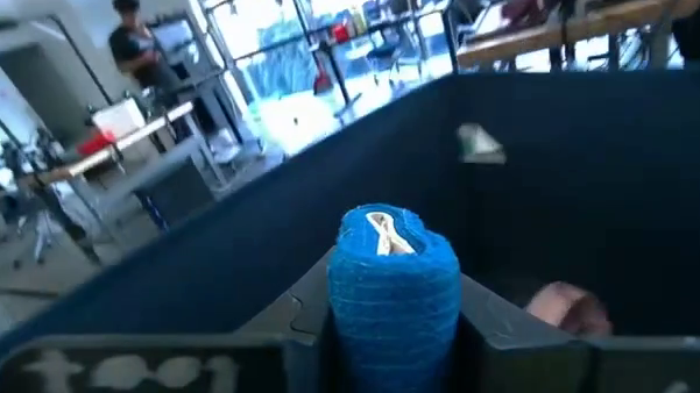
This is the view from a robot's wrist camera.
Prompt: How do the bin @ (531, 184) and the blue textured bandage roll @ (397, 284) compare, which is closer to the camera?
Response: The blue textured bandage roll is in front.

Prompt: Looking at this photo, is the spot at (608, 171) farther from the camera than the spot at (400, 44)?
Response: no

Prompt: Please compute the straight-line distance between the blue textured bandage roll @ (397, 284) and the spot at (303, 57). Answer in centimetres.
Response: They're about 490 centimetres apart.

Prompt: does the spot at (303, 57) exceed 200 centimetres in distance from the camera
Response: yes

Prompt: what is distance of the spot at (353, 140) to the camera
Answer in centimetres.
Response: About 29 centimetres from the camera.

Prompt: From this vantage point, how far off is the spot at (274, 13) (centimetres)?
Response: That's 451 centimetres.

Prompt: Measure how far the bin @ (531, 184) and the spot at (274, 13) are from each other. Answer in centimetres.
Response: I'd say 484 centimetres.

